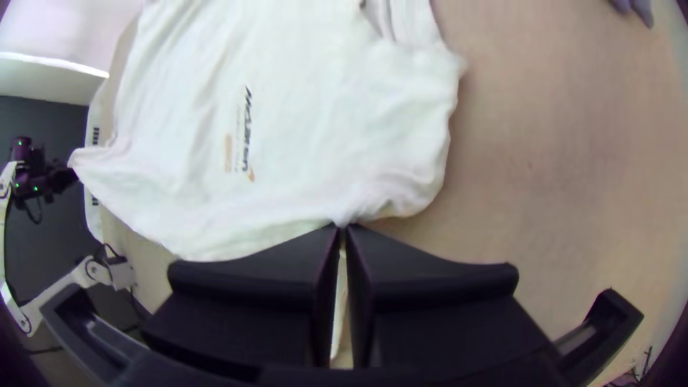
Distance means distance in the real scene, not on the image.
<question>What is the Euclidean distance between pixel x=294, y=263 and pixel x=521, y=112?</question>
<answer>~6.4 inches</answer>
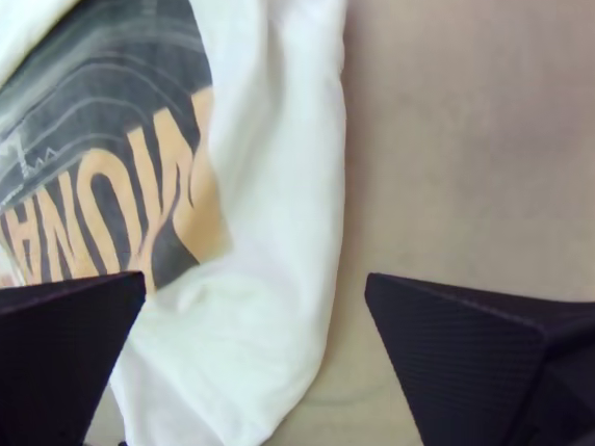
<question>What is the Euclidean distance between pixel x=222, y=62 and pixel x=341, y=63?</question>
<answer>~2.4 inches</answer>
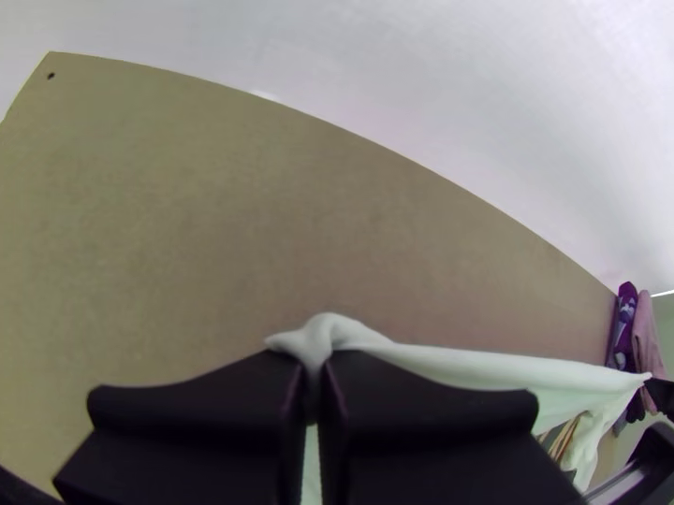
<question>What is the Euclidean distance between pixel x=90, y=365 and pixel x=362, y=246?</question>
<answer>~7.8 inches</answer>
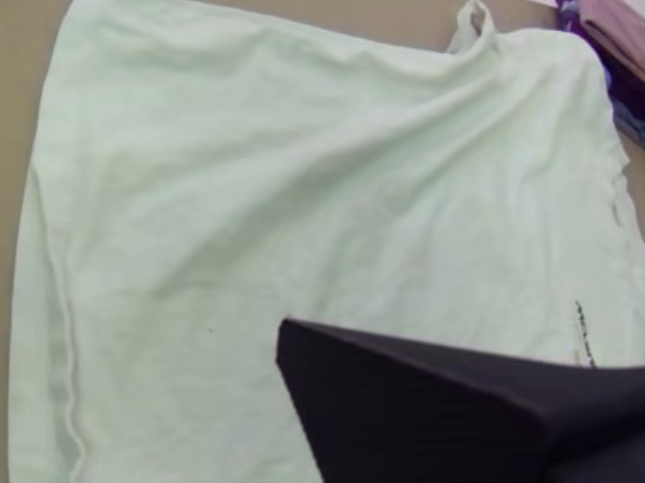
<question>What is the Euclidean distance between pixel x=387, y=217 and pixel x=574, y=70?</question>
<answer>~14.8 inches</answer>
